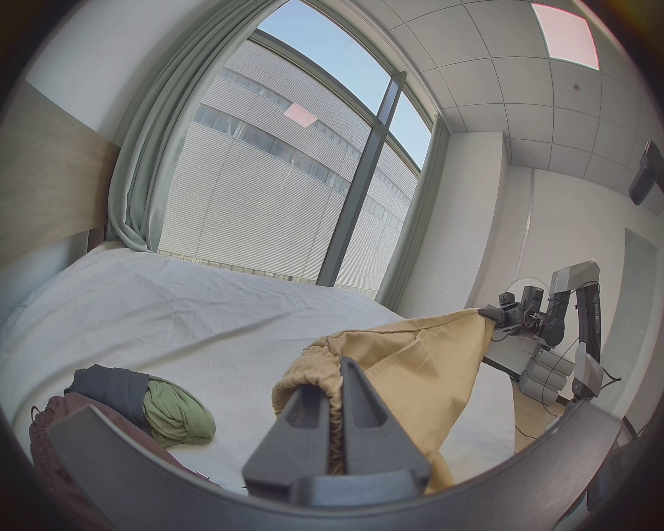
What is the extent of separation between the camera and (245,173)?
1017mm

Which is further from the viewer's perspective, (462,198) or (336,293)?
(462,198)

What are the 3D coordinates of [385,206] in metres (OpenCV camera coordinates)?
(0.575, -0.628, 1.781)

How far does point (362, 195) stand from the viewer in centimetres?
149.3

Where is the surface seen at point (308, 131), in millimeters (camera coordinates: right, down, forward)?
(-171, -1035, 1168)

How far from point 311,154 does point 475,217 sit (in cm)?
187.9

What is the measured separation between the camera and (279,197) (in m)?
1.219

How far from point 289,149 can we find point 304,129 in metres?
0.213

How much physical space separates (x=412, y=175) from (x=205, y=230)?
2.206 metres

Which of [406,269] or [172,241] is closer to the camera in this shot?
[172,241]

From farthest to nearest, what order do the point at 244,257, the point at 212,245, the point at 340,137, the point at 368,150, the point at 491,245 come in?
the point at 491,245, the point at 368,150, the point at 340,137, the point at 244,257, the point at 212,245

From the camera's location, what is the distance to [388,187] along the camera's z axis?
68.54 inches

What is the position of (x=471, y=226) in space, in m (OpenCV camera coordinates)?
(1.611, -0.454, 1.693)

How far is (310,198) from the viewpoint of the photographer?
4.491 ft

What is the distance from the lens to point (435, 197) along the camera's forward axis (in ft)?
6.645

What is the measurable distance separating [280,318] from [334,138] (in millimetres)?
1451

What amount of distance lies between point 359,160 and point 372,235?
2.478 feet

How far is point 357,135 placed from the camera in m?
1.429

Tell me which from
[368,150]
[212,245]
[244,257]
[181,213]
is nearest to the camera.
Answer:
[181,213]

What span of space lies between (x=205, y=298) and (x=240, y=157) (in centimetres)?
90.4

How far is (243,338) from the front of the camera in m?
0.475

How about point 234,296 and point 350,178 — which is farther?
point 350,178

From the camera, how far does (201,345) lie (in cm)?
36.4
